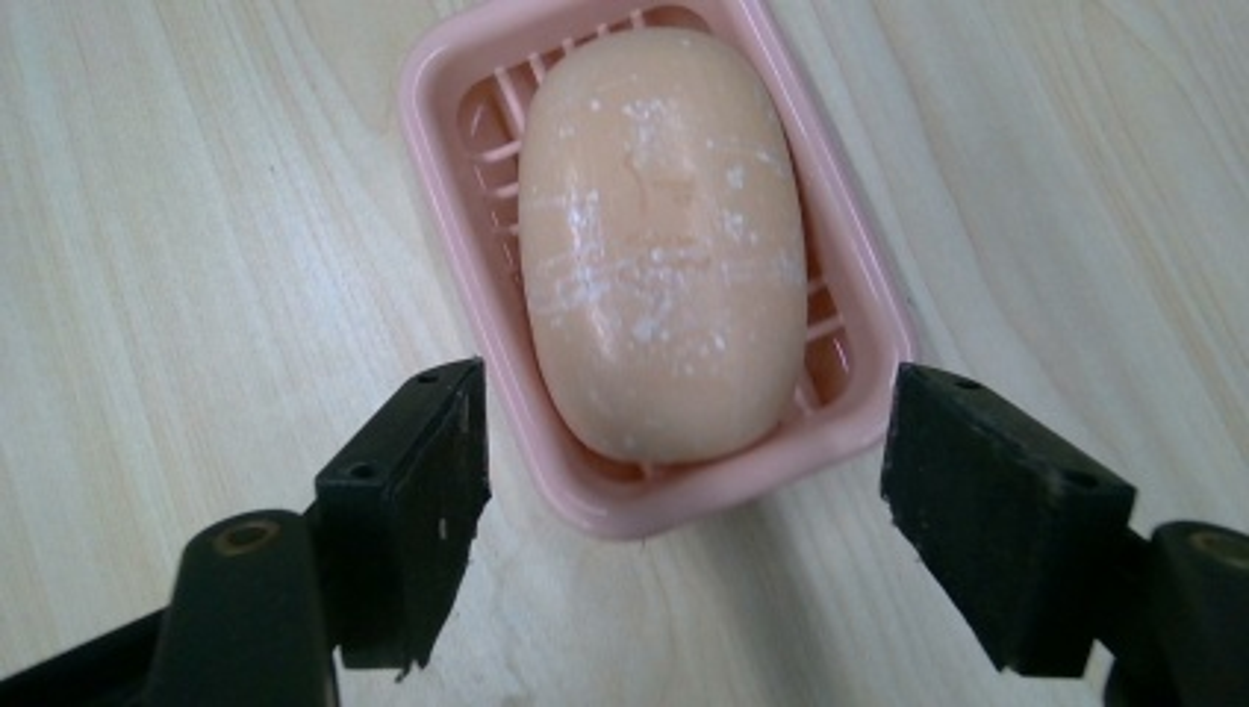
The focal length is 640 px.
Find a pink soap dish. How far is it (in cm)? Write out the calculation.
Position in the image: (484, 60)
Edges: (470, 306), (845, 165)
Apparent size = sqrt((845 - 470)**2 + (306 - 165)**2) = 401 px
Physical size ~ 8.3 cm
Distance = focal length * physical size / apparent size = 640 * 8.3 / 401 = 13.2 cm
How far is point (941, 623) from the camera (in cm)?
15.6
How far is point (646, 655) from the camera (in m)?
0.159
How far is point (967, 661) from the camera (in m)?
0.155
